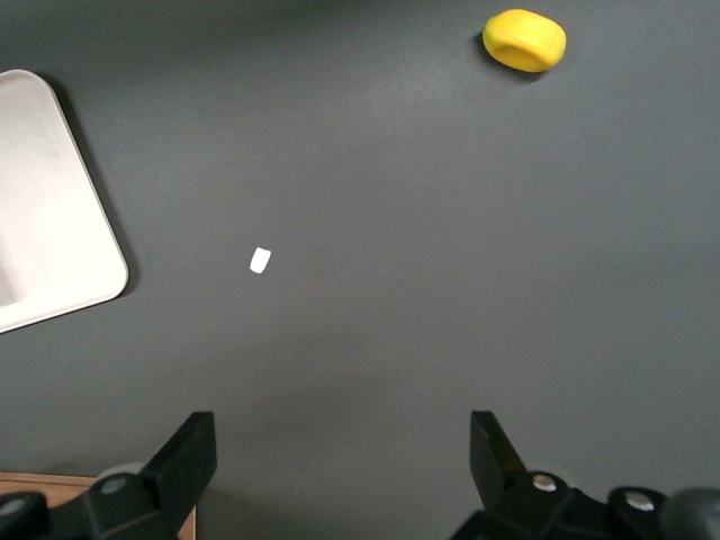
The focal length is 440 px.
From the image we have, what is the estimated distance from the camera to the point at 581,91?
48.5 centimetres

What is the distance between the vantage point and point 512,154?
49.6cm

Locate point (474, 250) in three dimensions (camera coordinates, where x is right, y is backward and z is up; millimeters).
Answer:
(130, -515, 24)

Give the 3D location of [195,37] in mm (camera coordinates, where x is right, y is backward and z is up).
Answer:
(-187, -473, 257)

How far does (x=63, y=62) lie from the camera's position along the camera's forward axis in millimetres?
476

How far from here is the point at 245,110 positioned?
1.597 ft

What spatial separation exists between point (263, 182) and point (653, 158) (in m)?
0.452

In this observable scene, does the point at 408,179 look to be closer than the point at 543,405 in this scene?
Yes

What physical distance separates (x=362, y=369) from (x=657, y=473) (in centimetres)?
41.6

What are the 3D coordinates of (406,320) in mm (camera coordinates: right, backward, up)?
(51, -530, -60)

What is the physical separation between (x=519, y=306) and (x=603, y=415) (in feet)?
0.617

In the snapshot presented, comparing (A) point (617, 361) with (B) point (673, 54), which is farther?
(A) point (617, 361)

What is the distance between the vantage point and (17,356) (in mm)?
535

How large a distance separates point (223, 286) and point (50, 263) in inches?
8.16

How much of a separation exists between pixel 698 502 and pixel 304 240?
447mm

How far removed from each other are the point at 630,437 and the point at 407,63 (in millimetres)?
543

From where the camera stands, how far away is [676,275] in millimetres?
522

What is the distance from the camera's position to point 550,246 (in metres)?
0.515

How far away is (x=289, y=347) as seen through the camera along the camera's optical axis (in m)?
0.535

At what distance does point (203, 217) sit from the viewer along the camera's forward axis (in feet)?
1.663
